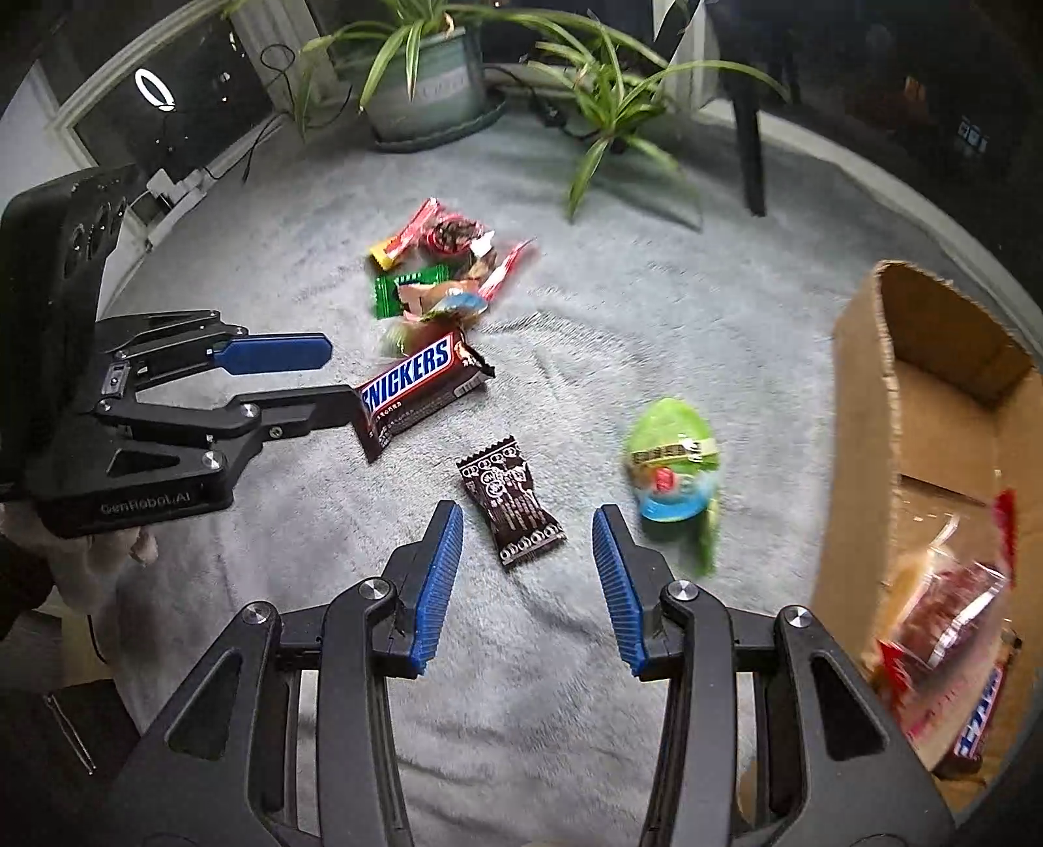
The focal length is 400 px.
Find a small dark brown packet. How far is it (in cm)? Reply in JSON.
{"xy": [512, 502], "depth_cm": 16.3}
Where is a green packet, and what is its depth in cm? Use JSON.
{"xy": [672, 456], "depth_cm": 14.9}
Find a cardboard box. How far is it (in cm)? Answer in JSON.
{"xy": [867, 423], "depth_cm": 11.5}
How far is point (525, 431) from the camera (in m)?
0.18
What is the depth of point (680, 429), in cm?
15.2
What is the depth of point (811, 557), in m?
0.14
